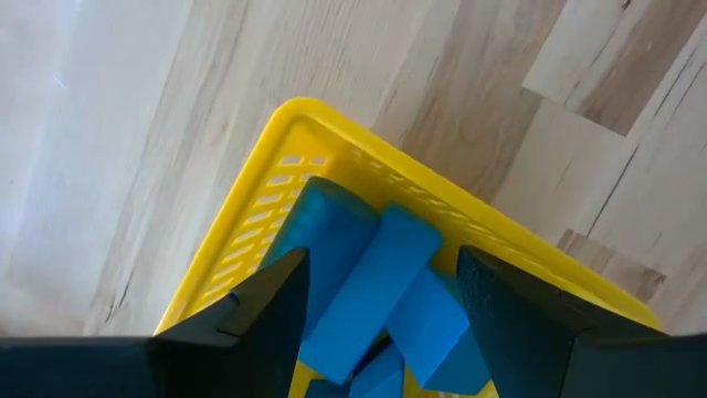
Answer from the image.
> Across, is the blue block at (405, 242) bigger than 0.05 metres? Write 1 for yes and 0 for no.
0
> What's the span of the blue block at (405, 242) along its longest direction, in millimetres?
Maybe 71 millimetres.
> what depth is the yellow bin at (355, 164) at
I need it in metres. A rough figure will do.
Its depth is about 0.14 metres.
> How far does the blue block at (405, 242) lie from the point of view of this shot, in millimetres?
Maybe 127 millimetres.
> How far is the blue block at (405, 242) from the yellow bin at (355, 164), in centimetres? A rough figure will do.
Roughly 4 centimetres.
